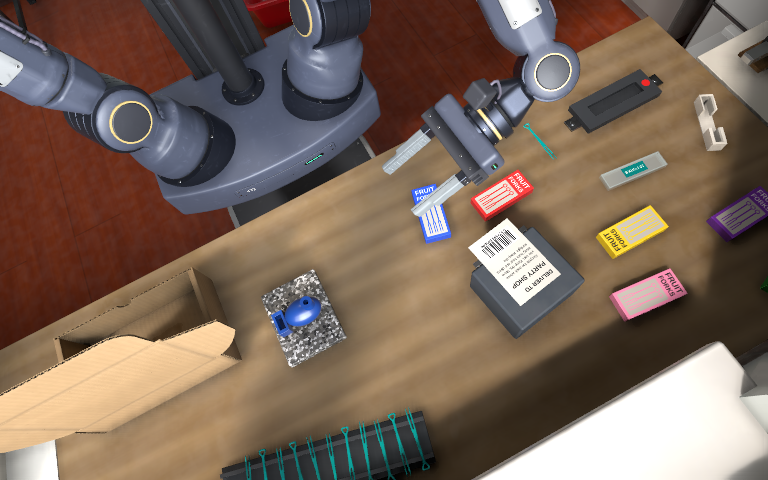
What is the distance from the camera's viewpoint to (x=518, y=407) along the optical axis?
0.698m

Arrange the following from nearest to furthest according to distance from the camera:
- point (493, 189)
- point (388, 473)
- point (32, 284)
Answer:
point (388, 473) < point (493, 189) < point (32, 284)

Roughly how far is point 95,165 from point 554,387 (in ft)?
6.254

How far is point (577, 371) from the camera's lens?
70.6 centimetres

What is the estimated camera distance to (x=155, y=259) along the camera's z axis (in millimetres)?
1705

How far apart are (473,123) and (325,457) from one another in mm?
513

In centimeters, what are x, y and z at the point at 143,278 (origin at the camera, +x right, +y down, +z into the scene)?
(-42.9, 6.9, 85.2)

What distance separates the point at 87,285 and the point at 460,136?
1.622 m

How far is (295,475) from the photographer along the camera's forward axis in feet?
2.272

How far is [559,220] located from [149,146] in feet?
2.296

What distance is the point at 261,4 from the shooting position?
1883mm

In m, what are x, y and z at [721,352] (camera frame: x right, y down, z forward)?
(0.399, 0.133, 0.563)

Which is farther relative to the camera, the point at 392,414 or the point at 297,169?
the point at 297,169

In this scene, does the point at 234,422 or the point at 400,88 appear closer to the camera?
the point at 234,422

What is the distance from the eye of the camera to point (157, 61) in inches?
81.05

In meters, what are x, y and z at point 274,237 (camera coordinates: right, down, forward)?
(-0.195, -0.004, 0.849)

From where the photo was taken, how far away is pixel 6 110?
2064 mm

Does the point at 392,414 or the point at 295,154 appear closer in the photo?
the point at 392,414

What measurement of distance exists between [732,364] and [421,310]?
40.7cm

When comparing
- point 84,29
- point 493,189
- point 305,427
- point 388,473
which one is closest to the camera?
point 388,473

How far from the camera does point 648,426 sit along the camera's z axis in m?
0.545

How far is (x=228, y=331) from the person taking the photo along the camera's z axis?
0.643 m

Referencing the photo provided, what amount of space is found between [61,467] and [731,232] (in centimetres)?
110.4
